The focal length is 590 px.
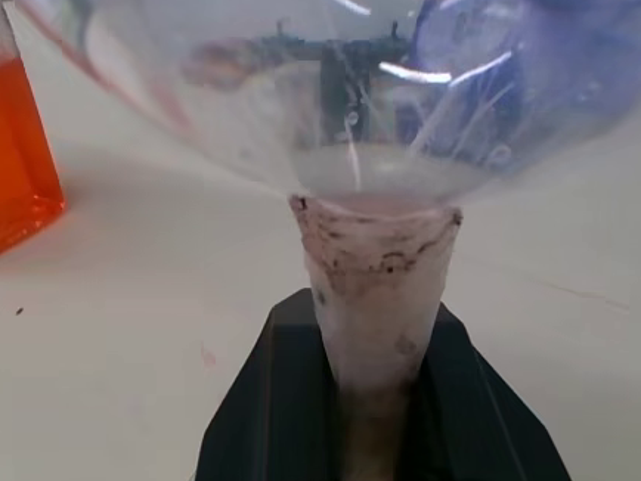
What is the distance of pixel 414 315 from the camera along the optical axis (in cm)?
6.3

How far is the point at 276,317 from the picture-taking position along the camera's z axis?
76 millimetres

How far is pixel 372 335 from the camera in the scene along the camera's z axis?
6.2 centimetres

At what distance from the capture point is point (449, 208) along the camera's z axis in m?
0.060

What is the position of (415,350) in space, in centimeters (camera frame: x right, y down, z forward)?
(1.1, 1.2, 6.6)

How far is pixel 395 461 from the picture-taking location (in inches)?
2.91

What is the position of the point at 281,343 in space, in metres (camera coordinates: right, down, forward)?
(-0.005, 0.013, 0.071)

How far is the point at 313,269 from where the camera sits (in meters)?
0.061

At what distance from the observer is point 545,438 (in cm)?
6.3

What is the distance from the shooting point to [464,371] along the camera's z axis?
6.8 cm

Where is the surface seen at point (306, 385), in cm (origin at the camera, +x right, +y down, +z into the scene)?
(-0.2, 1.6, 6.5)

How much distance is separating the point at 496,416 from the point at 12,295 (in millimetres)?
189

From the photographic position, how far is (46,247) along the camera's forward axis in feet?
0.739

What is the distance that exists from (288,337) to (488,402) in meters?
0.024
